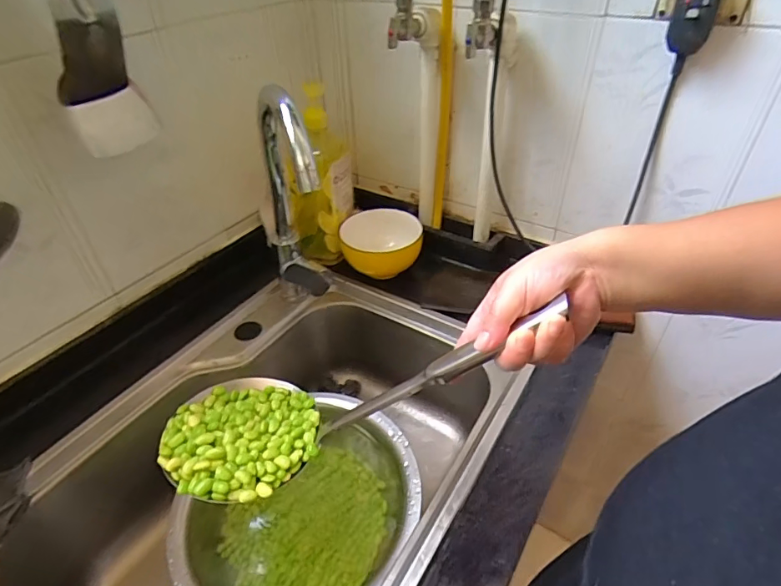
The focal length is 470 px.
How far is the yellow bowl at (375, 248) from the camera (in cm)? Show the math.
Endpoints: (340, 244), (422, 244)
True size ≈ 13.4 cm
Size in the image = 422 - 340 = 82 px
Depth = focal length × true size / size in the image = 470 × 13.4 / 82 = 76.8 cm
